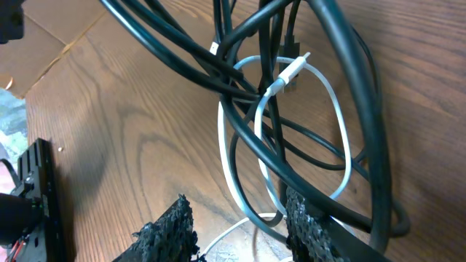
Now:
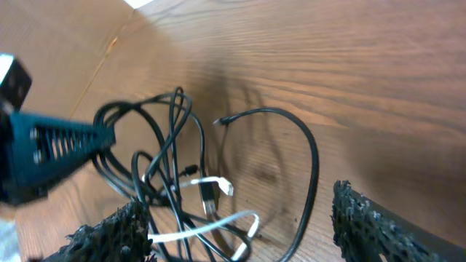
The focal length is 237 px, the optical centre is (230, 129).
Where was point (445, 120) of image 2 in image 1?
out of view
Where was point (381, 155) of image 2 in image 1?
out of view
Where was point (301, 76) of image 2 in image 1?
[406, 44]
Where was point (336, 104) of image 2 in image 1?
[445, 87]
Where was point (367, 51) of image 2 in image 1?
out of view
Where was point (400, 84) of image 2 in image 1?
out of view
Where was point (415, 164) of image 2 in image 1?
out of view
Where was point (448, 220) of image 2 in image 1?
out of view
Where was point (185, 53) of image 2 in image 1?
out of view
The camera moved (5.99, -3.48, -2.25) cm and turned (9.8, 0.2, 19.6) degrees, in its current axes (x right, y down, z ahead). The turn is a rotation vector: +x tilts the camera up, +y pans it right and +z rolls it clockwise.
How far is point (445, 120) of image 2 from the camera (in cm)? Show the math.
Same point in image 1: out of view, so can't triangulate
Depth by eye ~ 16.9 cm
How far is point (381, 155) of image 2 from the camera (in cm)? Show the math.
Same point in image 1: out of view, so can't triangulate
Depth by eye ~ 18.4 cm
